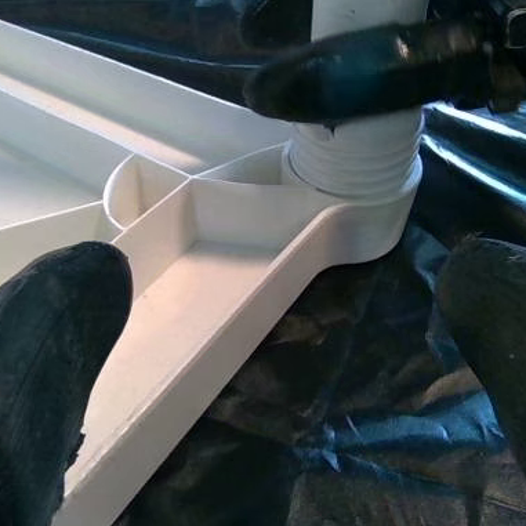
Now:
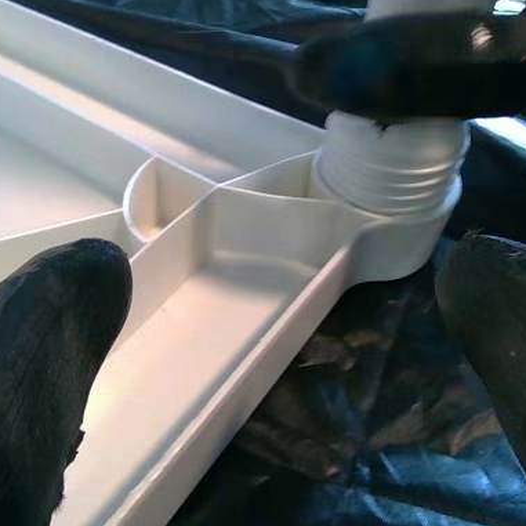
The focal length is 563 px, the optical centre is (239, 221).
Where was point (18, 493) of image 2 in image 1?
on the gripper
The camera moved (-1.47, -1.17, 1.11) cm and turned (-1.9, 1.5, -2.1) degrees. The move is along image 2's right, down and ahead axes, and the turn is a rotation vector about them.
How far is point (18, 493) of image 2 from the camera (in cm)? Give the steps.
In image 1: it moves with the camera, so can't triangulate
Depth by eye ≈ 6.2 cm
